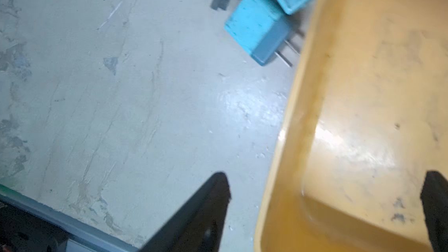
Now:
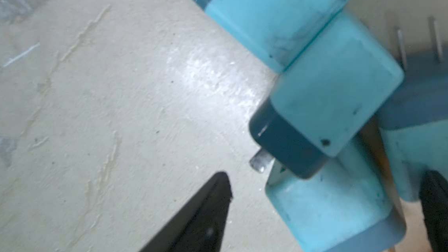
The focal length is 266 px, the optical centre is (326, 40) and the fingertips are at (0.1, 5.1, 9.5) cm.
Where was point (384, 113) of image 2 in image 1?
out of view
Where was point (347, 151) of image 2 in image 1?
out of view
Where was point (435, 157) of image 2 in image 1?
out of view
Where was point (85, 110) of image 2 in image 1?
[145, 30]
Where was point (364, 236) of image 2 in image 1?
[271, 32]
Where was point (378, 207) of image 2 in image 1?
[273, 15]
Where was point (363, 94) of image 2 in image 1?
out of view
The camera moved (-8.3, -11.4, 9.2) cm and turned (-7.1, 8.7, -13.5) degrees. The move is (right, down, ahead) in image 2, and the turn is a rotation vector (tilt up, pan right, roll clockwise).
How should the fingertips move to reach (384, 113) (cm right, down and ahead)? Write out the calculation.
Same point in image 1: out of view, so can't triangulate
Depth ≈ 9.1 cm
Right of the camera = (x - centre x) × depth / focal length = (384 - 326) × 9.1 / 266 = 2.0 cm
Down from the camera = (y - centre y) × depth / focal length = (113 - 40) × 9.1 / 266 = 2.5 cm
From the fingertips = (right, down, depth) - fingertips = (2.0, 2.5, 9.1) - (0.1, 5.1, 9.5) = (1.9, -2.6, -0.4) cm
Between the fingers? no
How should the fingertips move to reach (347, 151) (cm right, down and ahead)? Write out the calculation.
Same point in image 1: out of view, so can't triangulate
Depth ≈ 9.7 cm
Right of the camera ≈ 0.8 cm
Down from the camera ≈ 3.8 cm
From the fingertips = (right, down, depth) - fingertips = (0.8, 3.8, 9.7) - (0.1, 5.1, 9.5) = (0.7, -1.3, 0.2) cm
Between the fingers? maybe
